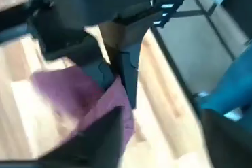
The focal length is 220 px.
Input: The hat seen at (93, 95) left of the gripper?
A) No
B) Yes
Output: B
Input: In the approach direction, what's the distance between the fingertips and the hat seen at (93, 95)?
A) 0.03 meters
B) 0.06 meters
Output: B
